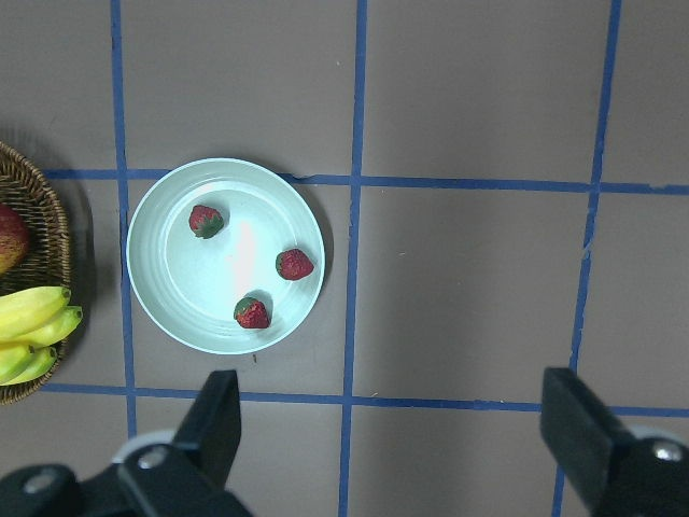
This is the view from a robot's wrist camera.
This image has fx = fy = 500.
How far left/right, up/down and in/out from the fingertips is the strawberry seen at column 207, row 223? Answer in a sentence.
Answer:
Travel 15.9 centimetres left, 0.3 centimetres up and 32.9 centimetres forward.
